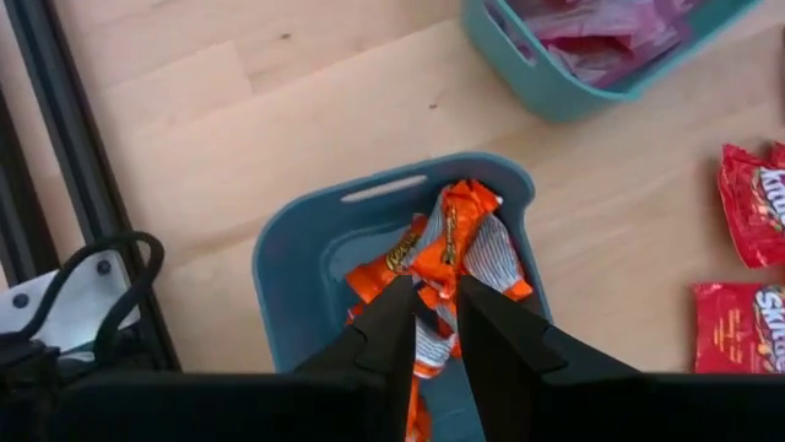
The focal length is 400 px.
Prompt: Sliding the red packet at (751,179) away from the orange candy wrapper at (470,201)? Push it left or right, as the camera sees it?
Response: right

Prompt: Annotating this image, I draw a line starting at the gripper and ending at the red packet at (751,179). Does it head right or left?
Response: right

